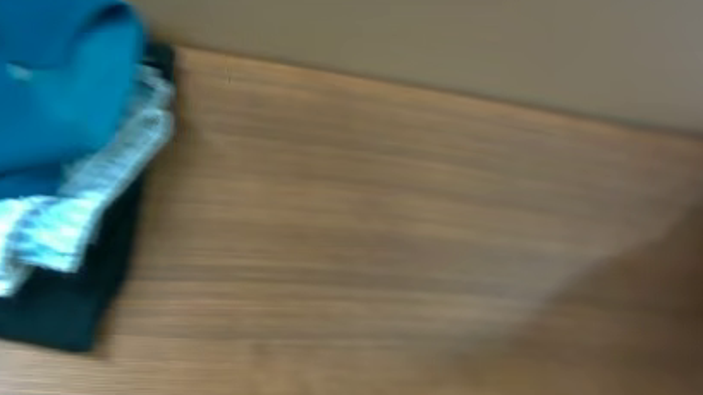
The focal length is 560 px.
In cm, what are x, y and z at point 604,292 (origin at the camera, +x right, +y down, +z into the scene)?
(22.1, 8.5, 51.8)

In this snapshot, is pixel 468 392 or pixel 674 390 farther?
pixel 674 390

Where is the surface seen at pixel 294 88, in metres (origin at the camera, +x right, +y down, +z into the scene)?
(-0.055, -0.102, 0.527)

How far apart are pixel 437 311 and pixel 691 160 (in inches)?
16.15

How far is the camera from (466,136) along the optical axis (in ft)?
1.875

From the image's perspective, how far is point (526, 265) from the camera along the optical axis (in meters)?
0.504

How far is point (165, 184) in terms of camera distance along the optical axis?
1.385ft

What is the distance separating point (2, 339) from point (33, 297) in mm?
37

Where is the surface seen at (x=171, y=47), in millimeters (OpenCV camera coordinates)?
(-155, -129, 470)

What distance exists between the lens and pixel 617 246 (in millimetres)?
558

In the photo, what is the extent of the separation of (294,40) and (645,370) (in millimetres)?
414

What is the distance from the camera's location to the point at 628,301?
522mm

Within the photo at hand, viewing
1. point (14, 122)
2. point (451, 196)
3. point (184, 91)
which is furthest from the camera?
point (451, 196)

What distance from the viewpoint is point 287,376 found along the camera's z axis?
14.65 inches

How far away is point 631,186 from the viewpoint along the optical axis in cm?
61.5

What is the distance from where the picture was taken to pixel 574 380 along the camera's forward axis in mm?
454

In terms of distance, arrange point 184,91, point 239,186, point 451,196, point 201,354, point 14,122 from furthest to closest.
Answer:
point 451,196, point 184,91, point 239,186, point 201,354, point 14,122

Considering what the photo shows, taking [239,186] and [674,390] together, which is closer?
[239,186]

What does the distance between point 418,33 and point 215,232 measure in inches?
10.49

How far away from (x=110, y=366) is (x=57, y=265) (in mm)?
80

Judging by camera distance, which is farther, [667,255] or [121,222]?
[667,255]

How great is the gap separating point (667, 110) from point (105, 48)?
59.4 cm

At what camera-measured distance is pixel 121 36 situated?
0.341 metres
